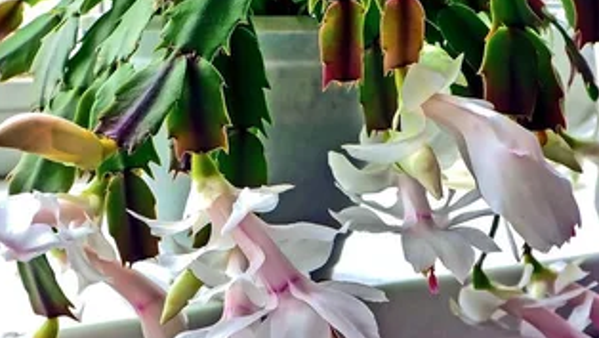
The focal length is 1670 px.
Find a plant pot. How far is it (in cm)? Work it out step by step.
Position in the image: (289, 126)
Edges: (266, 218), (315, 21)
Apparent size = sqrt((315 - 266)**2 + (218 - 21)**2) = 203 px
Real size ~ 9.1 cm
Depth = focal length * real size / apparent size = 1670 * 9.1 / 203 = 74.9 cm
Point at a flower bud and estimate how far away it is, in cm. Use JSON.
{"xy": [50, 140], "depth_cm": 60.8}
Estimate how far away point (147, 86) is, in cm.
60.5
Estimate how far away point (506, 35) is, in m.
0.642
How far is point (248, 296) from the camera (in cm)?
61.5
